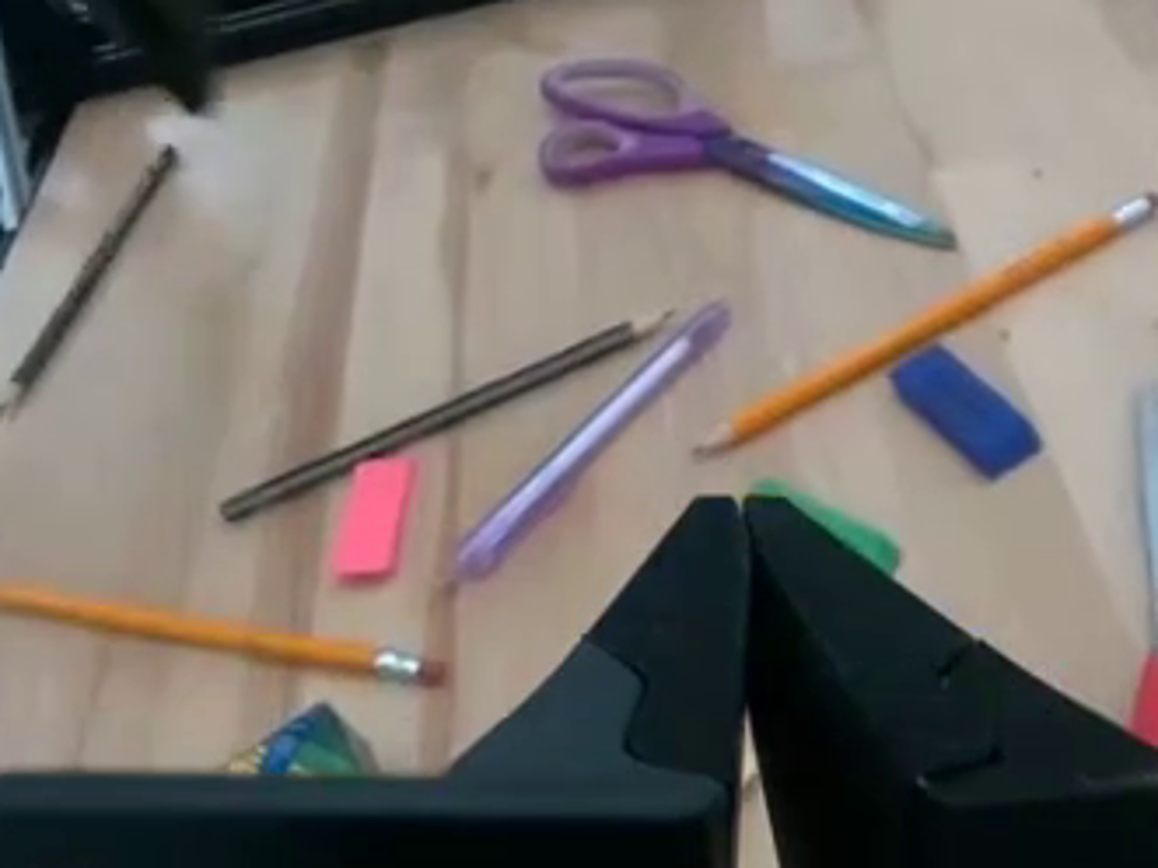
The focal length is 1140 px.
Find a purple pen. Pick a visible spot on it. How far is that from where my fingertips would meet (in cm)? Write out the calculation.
Where the fingertips would meet: pixel (735, 537), depth ≈ 10.9 cm
Purple pen: pixel (516, 516), depth ≈ 36.0 cm
Forward = object depth − fingertip depth = 36.0 − 10.9 = 25.1 cm
Right of the fingertips ≈ -4.5 cm
Down from the fingertips ≈ 3.6 cm
Distance = √(forward² + right² + down²) = √(25.1² + (-4.5)² + 3.6²) = 25.8 cm
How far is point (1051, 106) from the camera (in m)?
0.450
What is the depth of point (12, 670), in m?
0.367
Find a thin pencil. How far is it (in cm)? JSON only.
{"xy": [1089, 236], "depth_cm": 39.2}
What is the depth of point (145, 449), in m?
0.424
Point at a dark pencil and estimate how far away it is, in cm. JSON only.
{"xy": [613, 337], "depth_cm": 40.9}
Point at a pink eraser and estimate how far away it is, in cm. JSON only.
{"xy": [365, 551], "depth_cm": 36.3}
